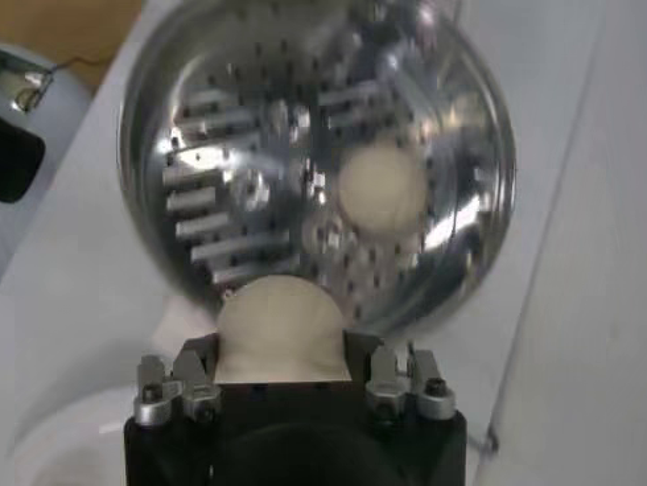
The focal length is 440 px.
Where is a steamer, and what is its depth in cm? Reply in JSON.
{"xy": [242, 159], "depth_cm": 38.0}
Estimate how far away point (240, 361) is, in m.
0.23
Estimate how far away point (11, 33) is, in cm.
128.8
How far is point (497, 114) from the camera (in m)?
0.34
